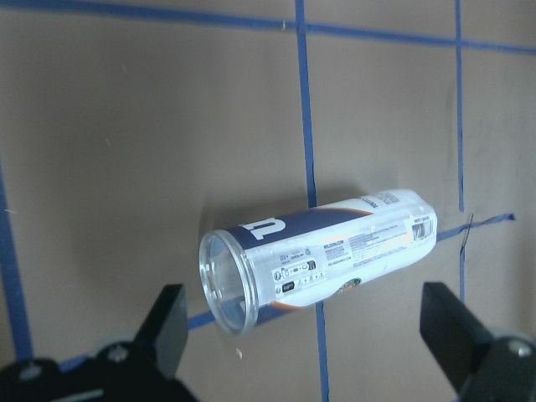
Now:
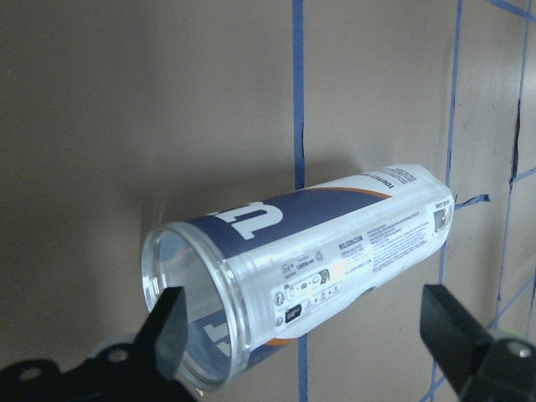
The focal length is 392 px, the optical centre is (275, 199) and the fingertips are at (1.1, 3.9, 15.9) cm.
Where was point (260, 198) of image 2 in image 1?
[276, 215]
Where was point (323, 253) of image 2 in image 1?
[311, 250]
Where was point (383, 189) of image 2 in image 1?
[368, 208]
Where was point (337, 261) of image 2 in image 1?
[321, 256]
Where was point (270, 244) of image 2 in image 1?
[273, 243]
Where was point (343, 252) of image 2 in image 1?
[327, 250]
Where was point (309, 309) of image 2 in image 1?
[300, 285]
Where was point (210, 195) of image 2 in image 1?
[245, 215]
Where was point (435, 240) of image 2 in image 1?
[417, 247]
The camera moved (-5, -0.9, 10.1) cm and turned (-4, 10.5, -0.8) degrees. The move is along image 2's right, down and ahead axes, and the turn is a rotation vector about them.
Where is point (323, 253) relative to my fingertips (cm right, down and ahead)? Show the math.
Same point in image 1: (311, 250)
Lens distortion: small
Without the rotation = (311, 250) rotated by (4, -10.5, 0.8) degrees = (238, 222)
Shift in x = 238 − 323 = -85 px
Pixels from centre = 238 − 275 = -37 px
Depth = (focal length × move right − pixels from centre × move ahead) / shift = (392 × (-5) − (-37) × 10.1) / (-85) = (-1960 − (-373.7)) / (-85) = -1586.3 / (-85) = 18.7 cm
Right of the camera = (x − centre x) × depth / focal length = (323 − 275) × 18.7 / 392 = 2.3 cm
Down from the camera = (y − centre y) × depth / focal length = (253 − 199) × 18.7 / 392 = 2.6 cm
Offset = (right, down, depth) − fingertips = (2.3, 2.6, 18.7) − (1.1, 3.9, 15.9) = (1.2, -1.3, 2.8) cm
Between the fingers? no
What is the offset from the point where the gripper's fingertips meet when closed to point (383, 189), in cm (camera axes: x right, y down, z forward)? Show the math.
Same point in image 1: (368, 208)
Lens distortion: small
Without the rotation = (368, 208) rotated by (4, -10.5, 0.8) degrees = (295, 181)
Shift in x = 295 − 383 = -88 px
Pixels from centre = 295 − 275 = 20 px
Depth = (focal length × move right − pixels from centre × move ahead) / shift = (392 × (-5) − 20 × 10.1) / (-88) = (-1960 − 202) / (-88) = -2162 / (-88) = 24.6 cm
Right of the camera = (x − centre x) × depth / focal length = (383 − 275) × 24.6 / 392 = 6.8 cm
Down from the camera = (y − centre y) × depth / focal length = (189 − 199) × 24.6 / 392 = -0.6 cm
Offset = (right, down, depth) − fingertips = (6.8, -0.6, 24.6) − (1.1, 3.9, 15.9) = (5.7, -4.5, 8.7) cm
Between the fingers? no
